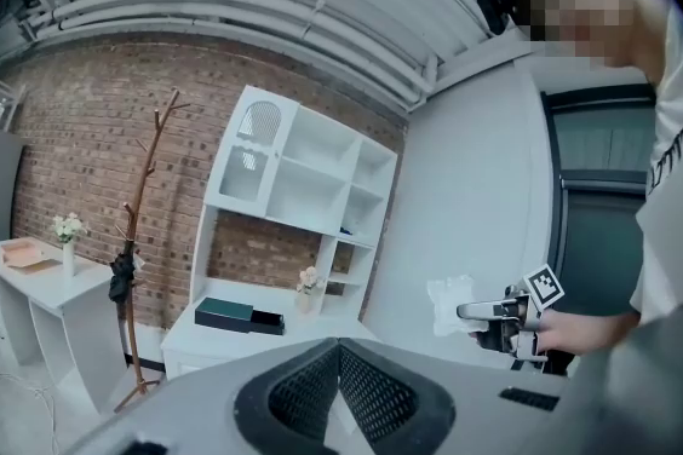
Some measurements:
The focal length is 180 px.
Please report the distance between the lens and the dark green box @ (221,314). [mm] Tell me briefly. Depth: 681 mm.
